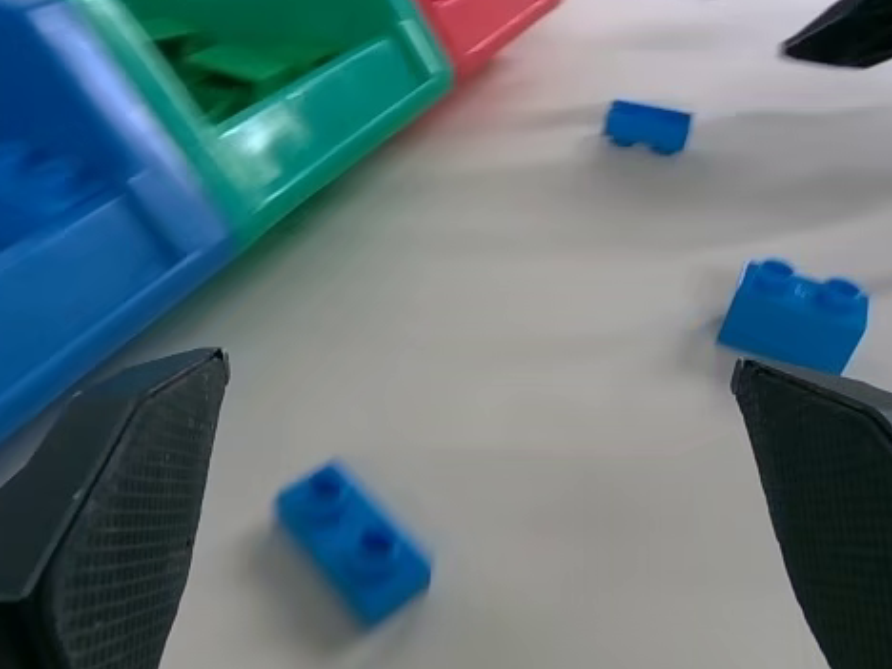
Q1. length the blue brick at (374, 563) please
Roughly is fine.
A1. 3 centimetres.

